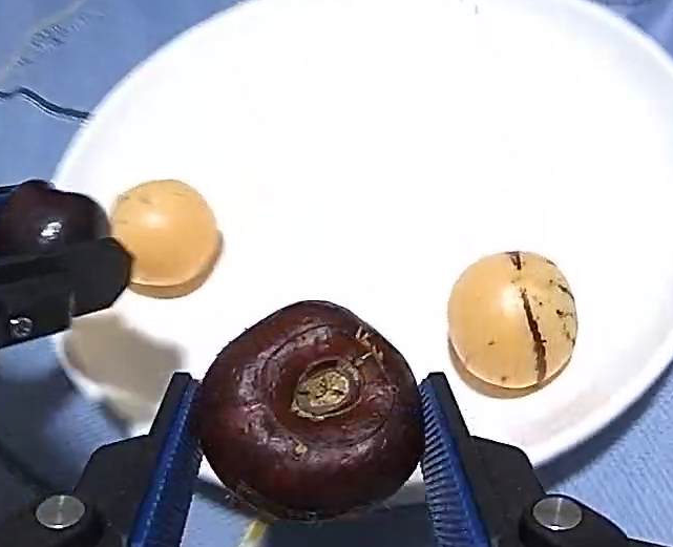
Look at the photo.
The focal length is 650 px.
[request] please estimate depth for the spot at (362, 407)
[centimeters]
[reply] approx. 11.3 centimeters
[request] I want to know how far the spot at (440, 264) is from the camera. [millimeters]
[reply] approx. 230 millimeters
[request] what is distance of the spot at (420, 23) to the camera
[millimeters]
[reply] approx. 297 millimeters
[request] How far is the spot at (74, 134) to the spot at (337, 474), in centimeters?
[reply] approx. 28.6 centimeters
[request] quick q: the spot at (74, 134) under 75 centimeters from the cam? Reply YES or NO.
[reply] YES
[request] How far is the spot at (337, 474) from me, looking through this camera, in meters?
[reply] approx. 0.107 meters
